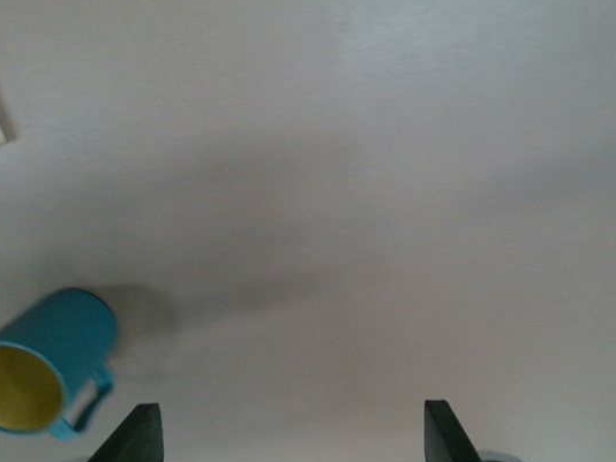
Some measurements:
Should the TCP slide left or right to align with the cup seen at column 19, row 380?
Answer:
The cup seen at column 19, row 380? left.
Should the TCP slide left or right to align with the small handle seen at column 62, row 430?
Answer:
The small handle seen at column 62, row 430? left.
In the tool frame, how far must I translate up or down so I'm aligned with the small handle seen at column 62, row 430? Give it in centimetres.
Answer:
Move 11.4 cm down.
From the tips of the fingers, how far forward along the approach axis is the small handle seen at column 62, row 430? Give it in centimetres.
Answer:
19.1 cm along the approach axis.
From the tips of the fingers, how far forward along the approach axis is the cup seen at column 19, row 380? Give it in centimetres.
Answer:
18.9 cm or so.
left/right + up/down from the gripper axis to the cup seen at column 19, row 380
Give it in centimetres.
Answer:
Move the gripper 23.3 cm left and 7.0 cm down.
